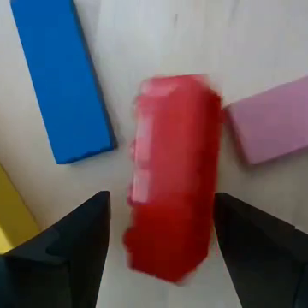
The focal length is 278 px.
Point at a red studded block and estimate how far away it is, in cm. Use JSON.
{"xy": [172, 171], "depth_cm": 9.1}
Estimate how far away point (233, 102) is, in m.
0.114
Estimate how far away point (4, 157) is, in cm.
12.6
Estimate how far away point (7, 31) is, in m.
0.126
